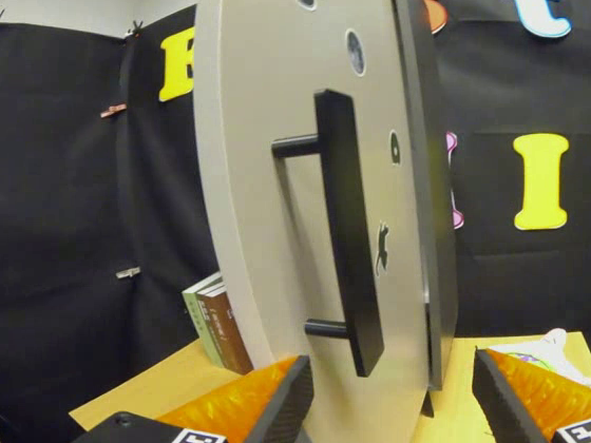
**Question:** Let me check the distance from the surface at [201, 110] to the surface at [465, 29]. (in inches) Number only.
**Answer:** 36.1

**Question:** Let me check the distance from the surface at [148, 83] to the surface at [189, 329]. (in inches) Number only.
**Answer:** 38.3

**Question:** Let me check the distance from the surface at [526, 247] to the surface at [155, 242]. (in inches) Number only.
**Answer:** 44.5

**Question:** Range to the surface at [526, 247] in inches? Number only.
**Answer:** 29.4

